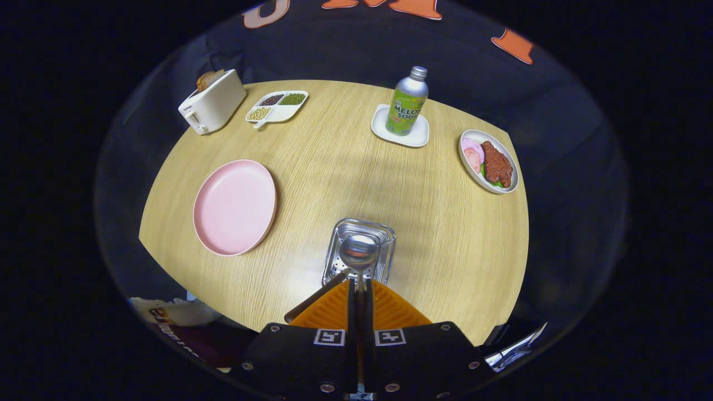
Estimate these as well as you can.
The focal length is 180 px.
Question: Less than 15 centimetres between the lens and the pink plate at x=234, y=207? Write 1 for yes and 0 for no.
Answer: 0

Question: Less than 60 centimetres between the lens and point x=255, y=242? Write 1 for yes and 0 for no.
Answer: 1

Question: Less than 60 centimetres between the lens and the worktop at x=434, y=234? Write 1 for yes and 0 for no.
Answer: 1

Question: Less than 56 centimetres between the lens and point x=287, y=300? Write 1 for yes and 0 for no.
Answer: 1

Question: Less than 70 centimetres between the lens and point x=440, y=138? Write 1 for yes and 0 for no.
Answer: 1

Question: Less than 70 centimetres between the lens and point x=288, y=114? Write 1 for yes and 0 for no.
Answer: 1

